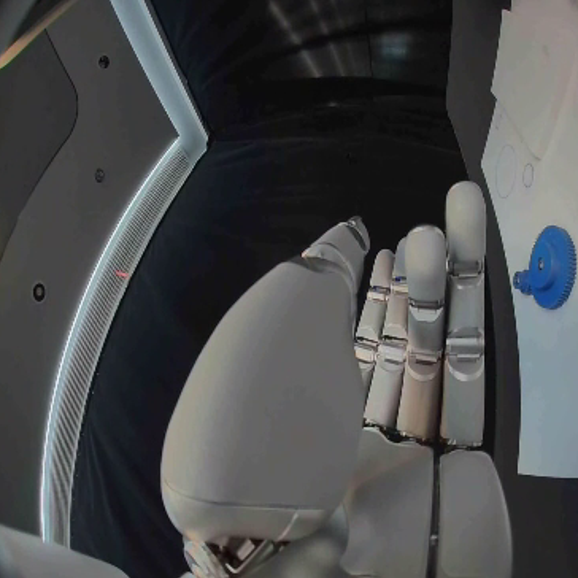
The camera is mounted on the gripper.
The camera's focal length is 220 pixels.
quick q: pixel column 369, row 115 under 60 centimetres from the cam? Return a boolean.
False
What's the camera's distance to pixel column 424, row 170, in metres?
0.806 metres from the camera.
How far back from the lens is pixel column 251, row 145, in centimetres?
It's about 138.8 centimetres away.
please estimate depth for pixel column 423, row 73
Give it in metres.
Maybe 0.864 metres.
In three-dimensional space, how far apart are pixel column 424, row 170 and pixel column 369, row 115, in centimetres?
About 53.0 centimetres apart.
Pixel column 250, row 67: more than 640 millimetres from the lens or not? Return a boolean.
True
